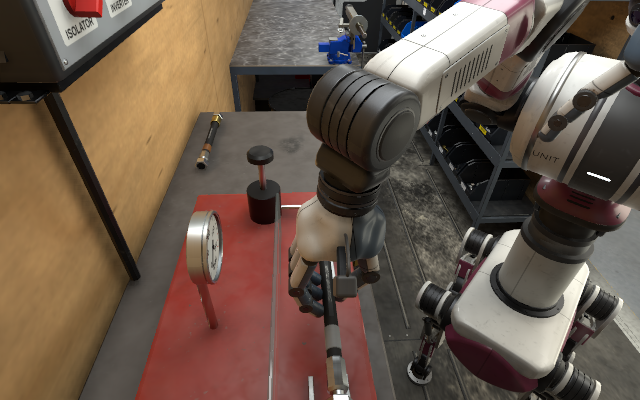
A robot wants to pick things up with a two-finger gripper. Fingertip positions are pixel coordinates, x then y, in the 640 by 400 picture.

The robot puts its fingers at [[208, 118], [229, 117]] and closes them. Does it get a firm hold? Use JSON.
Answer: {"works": false, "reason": "slips"}

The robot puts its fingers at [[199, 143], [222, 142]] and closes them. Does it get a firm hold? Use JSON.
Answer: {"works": true}

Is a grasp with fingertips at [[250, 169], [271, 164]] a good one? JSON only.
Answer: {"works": false, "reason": "too_narrow"}

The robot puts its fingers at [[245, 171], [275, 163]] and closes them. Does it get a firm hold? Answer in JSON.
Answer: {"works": true}

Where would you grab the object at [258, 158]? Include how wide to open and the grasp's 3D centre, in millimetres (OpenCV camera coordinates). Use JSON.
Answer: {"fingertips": [[241, 169], [280, 166]], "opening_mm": 65, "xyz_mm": [-99, -54, 609]}

